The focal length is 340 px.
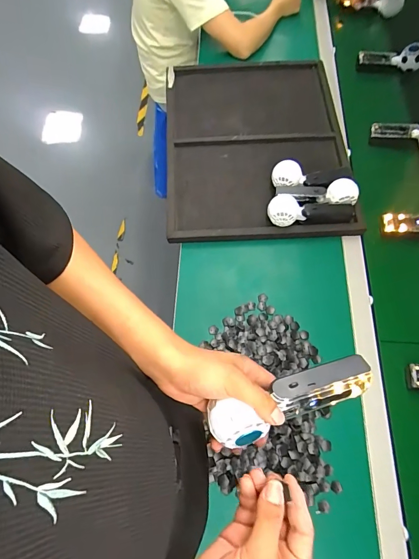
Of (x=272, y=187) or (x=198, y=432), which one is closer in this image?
(x=198, y=432)

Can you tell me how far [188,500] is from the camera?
0.34 meters

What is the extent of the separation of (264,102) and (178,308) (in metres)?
0.55

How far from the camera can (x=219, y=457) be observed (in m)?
0.56

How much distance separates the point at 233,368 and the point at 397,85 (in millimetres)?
984

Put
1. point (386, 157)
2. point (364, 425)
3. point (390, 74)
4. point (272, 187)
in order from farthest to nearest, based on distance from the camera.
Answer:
1. point (390, 74)
2. point (386, 157)
3. point (272, 187)
4. point (364, 425)

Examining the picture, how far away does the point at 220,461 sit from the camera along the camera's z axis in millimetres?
555

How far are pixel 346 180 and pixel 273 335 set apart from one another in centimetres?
35.9

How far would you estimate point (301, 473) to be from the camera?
547 mm

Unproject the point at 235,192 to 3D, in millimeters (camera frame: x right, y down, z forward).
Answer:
(58, -191, 770)

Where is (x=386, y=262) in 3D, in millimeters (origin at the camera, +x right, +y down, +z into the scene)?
(450, -42, 883)

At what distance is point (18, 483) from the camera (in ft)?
0.51

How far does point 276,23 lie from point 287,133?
39.5cm

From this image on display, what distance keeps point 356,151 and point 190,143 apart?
16.08 inches

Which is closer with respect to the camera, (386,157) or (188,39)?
(386,157)

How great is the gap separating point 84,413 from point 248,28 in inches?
42.37

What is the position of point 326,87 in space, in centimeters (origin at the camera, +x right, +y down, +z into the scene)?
(27.9, -45.8, 84.4)

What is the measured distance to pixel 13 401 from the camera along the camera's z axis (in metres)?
0.16

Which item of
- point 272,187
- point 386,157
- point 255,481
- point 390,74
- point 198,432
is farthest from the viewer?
point 390,74

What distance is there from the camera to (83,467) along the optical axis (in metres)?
0.20

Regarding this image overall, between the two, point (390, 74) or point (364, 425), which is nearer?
point (364, 425)

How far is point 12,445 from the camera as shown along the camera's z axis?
0.16 m

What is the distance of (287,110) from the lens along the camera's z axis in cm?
83.2
